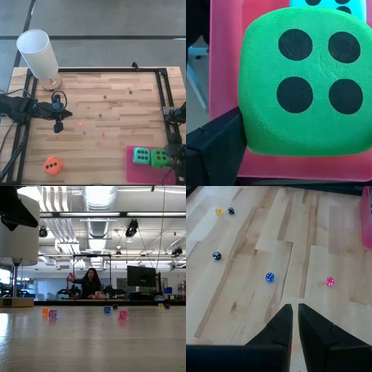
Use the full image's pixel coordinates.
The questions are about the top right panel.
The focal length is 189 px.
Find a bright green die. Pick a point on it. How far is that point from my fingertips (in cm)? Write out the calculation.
Where the fingertips would meet: pixel (315, 112), depth ≈ 10.9 cm
Bright green die: pixel (312, 81), depth ≈ 8.9 cm
Forward = object depth - fingertip depth = 8.9 - 10.9 = -2.0 cm
Right of the fingertips ≈ -0.3 cm
Down from the fingertips ≈ -1.8 cm
Straight-line distance = sqrt(forward^2 + right^2 + down^2) = sqrt((-2.0)^2 + (-0.3)^2 + (-1.8)^2) = 2.7 cm
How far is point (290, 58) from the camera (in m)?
0.09
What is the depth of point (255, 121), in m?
0.09
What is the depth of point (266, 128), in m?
0.09
